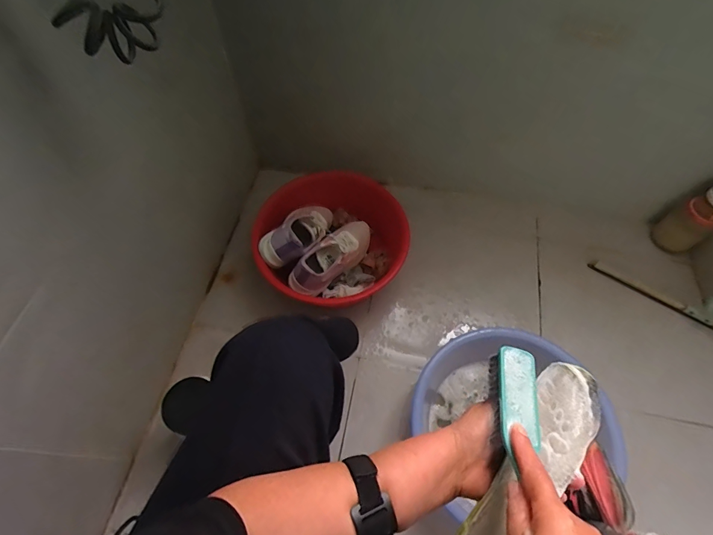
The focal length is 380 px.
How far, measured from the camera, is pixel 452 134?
1005mm

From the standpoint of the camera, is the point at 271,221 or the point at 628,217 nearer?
the point at 271,221

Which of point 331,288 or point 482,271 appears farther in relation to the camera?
point 482,271

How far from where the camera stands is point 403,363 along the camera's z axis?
83.3 cm

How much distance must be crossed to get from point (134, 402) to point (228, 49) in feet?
2.50

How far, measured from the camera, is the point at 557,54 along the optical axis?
2.827 feet

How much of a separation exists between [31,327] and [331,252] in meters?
0.51

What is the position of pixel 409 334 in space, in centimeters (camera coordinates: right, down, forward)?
(12.2, 15.3, 86.4)

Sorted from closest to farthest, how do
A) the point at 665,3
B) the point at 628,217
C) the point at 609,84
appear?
the point at 665,3
the point at 609,84
the point at 628,217

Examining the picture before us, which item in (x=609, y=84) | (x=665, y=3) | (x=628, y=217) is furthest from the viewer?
(x=628, y=217)

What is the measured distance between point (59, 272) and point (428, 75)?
0.83 meters

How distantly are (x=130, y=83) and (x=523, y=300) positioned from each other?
2.937 feet

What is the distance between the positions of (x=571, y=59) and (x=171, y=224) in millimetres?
1089

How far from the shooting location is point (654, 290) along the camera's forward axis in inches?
35.51

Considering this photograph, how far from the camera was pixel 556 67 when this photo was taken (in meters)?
0.88

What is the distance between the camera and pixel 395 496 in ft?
1.06

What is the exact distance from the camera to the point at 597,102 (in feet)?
3.01

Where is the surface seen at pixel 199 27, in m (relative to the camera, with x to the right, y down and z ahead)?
(-0.279, -0.427, 0.674)

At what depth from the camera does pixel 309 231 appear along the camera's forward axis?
82.9cm

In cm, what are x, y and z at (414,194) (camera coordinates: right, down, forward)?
(16.9, -21.1, 110.0)

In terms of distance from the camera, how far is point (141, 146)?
758 mm

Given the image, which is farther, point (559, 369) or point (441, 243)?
point (441, 243)

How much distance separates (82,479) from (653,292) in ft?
3.95
